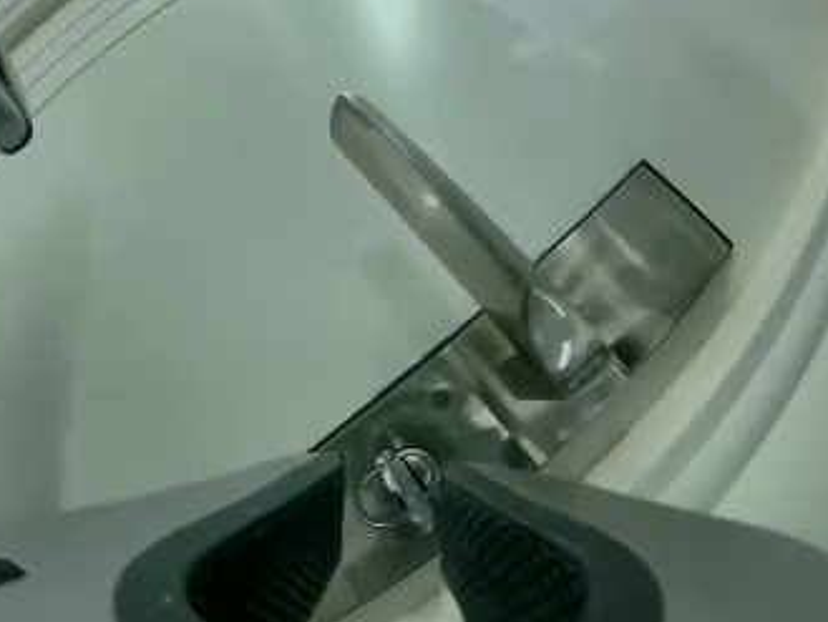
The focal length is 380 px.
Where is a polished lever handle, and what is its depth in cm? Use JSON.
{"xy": [484, 260], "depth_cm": 11.5}
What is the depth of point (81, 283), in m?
0.21
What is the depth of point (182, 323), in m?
0.19
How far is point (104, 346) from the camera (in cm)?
19.4
